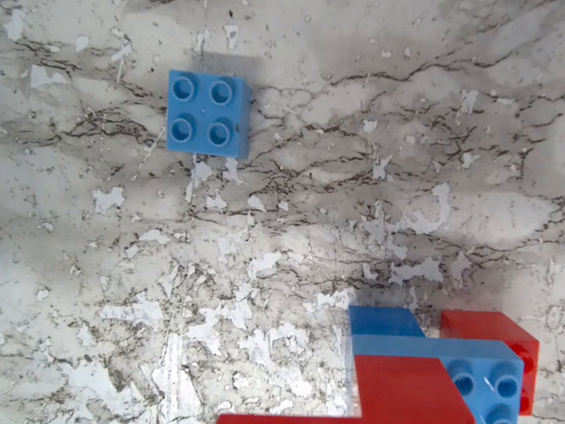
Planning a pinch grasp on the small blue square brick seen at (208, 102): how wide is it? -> 35 millimetres
